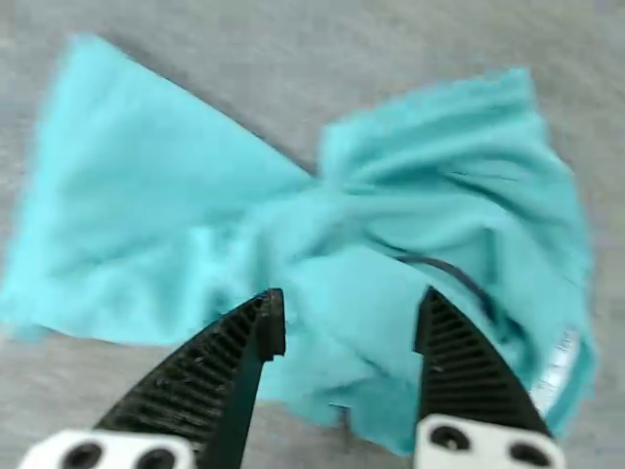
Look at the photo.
1. Please estimate how far point (398, 151) lies from point (367, 436). Answer in centimeters.
15.2
2. Please estimate how far point (232, 260) lies from point (34, 400). Answer in centimeters.
12.6
3. Please estimate how far point (193, 146) lies from point (621, 104). Answer in centimeters.
21.3
4. How far away from the viewer does point (621, 104) sit? Answer in centimeters.
22.3
